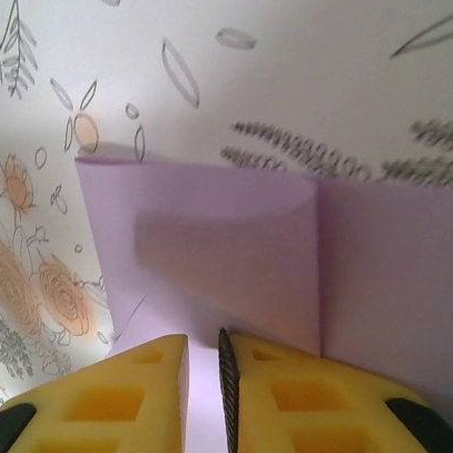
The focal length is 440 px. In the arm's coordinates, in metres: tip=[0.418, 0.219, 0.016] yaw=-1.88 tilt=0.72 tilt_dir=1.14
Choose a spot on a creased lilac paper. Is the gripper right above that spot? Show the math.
Creased lilac paper: pixel (440, 278)
Going straight down, the gripper lands at: (218, 344)
Gap right in the image ~ 0.040 m
Gap up in the image ~ 0.033 m
Image right, in the arm's axes = (cos(yaw), sin(yaw)) = (cos(-1.88), sin(-1.88)) = (-0.304, -0.953)
Image up, in the arm's axes = (-sin(yaw), cos(yaw)) = (0.953, -0.304)
Move = gap right * image right + gap up * image up = 0.040 * (-0.304, -0.953) + 0.033 * (0.953, -0.304) = (0.019, -0.048) m
Goal = tip + move = (0.418, 0.219) + (0.019, -0.048) = (0.437, 0.171) m
Length of the move = sqrt(0.019**2 + (-0.048)**2) = 0.052 m
Lined up (within 0.02 m)? 0.052 >= 0.02, so no
